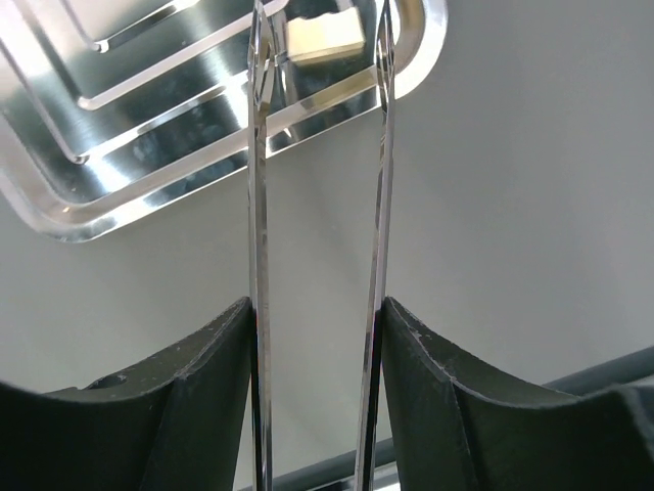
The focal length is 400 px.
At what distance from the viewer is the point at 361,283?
245mm

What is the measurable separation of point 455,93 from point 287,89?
0.287 ft

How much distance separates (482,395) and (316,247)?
0.18m

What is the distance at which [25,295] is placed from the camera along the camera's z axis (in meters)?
0.26

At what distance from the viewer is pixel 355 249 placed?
0.24 meters

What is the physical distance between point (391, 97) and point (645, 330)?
8.39 inches

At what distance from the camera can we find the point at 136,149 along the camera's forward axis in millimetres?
225

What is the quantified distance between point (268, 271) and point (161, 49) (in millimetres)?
134

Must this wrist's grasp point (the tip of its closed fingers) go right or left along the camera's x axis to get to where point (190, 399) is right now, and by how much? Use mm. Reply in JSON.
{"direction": "left", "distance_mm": 21}

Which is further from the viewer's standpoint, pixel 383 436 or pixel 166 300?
pixel 383 436

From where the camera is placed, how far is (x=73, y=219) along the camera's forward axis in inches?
9.28

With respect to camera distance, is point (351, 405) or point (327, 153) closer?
point (327, 153)

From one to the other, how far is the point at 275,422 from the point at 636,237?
0.841 feet

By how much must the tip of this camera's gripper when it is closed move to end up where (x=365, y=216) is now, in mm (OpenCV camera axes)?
(26, -39, 82)

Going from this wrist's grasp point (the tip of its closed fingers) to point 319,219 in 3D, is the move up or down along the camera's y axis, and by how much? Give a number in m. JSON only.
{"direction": "up", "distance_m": 0.037}

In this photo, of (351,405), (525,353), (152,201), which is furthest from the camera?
(351,405)

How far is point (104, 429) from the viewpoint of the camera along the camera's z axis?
0.05 m

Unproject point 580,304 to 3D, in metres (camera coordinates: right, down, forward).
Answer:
(0.155, 0.034, 0.242)

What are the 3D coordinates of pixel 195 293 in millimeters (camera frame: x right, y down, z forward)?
(-83, 28, 253)

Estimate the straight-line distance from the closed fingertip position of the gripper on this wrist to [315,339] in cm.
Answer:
11.6

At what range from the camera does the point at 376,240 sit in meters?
0.24

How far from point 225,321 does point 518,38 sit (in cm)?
19.5

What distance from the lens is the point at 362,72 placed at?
205 millimetres

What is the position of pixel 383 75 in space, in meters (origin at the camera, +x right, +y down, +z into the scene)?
(0.029, -0.088, 0.201)

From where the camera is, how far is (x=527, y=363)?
25.7 cm

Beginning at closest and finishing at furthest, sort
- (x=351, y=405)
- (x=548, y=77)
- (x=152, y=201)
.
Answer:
(x=548, y=77) → (x=152, y=201) → (x=351, y=405)
